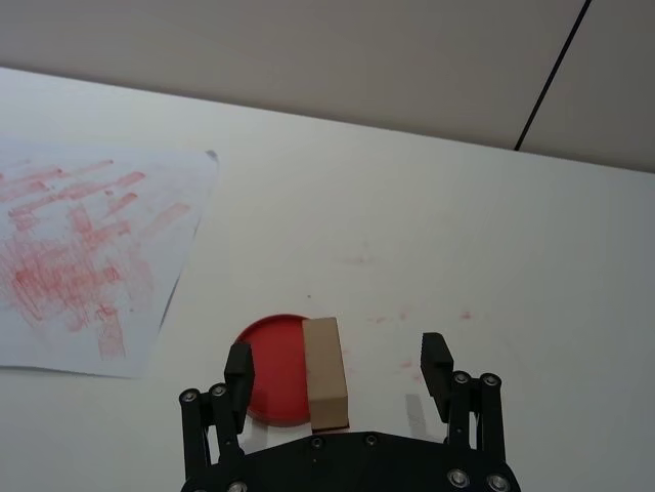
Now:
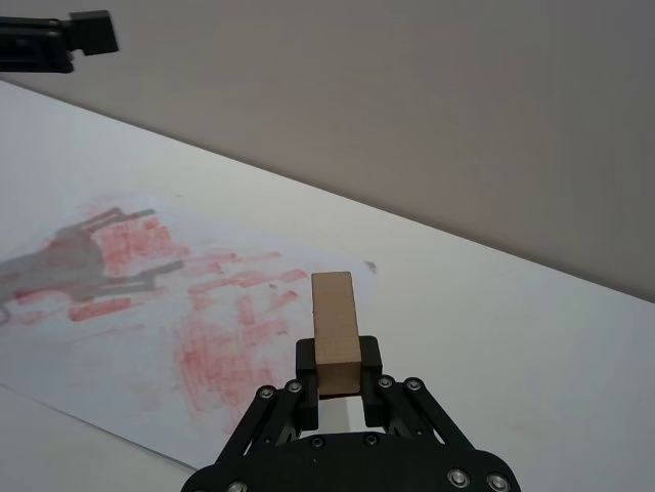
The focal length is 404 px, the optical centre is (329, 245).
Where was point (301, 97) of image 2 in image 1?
out of view
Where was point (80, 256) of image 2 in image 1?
out of view
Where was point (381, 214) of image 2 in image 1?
[218, 108]
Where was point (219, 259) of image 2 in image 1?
[42, 177]
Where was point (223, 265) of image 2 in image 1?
[48, 183]
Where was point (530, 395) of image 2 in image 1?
[371, 237]
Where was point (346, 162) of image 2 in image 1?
[170, 58]
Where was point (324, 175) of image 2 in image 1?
[153, 78]
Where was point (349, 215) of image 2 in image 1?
[185, 114]
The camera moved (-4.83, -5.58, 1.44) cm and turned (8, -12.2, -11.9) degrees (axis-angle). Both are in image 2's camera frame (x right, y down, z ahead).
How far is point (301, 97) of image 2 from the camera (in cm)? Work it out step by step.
Match in image 1: out of view, so can't triangulate
Depth ≈ 37.1 cm
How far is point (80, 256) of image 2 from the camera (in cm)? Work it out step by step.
Match in image 1: out of view, so can't triangulate
Depth ≈ 32.9 cm
